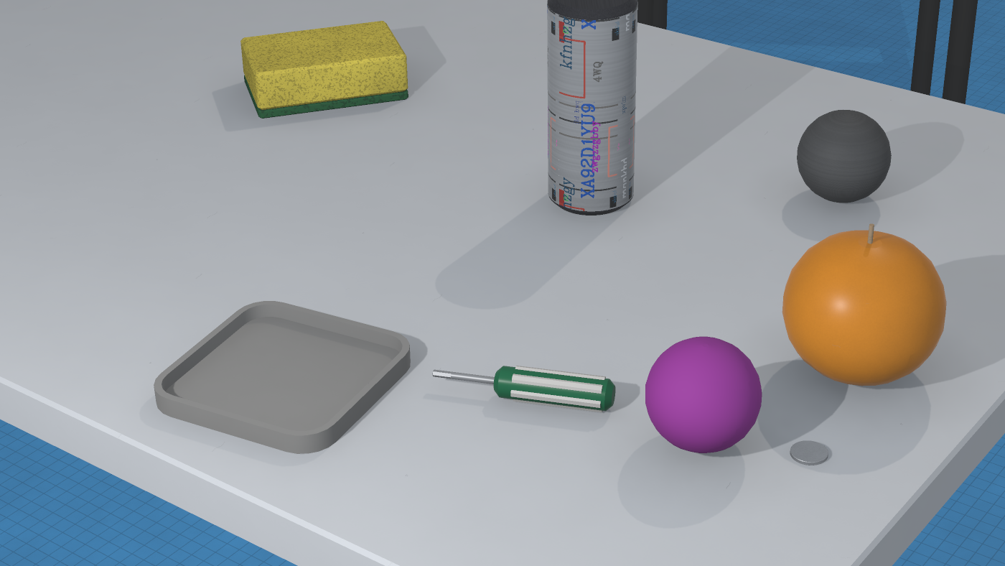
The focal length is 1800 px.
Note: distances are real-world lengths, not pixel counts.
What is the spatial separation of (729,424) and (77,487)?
1.189 m

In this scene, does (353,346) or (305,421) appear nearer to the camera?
(305,421)

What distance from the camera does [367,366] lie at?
955 mm

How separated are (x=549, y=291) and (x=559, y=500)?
19.5 cm

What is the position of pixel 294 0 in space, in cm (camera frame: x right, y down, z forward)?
(-16.4, -22.3, 142.3)

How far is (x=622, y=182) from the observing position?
1096 mm

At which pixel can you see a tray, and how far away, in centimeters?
(283, 376), 94.8 centimeters

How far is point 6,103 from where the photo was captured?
1262mm

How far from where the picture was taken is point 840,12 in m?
3.009

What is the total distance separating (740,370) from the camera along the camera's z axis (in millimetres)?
860

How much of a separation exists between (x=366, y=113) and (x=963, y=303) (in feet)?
1.440

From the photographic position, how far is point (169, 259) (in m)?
1.065

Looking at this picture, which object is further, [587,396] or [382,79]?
[382,79]

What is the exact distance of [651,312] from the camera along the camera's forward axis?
1003mm

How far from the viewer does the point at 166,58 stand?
1327 millimetres

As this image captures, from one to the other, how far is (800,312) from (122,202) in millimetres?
451

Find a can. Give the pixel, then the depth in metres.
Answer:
(591,103), 1.061 metres

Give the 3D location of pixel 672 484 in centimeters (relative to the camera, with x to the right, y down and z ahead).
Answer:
(8.2, 9.7, 86.5)

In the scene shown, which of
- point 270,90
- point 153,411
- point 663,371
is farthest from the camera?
point 270,90
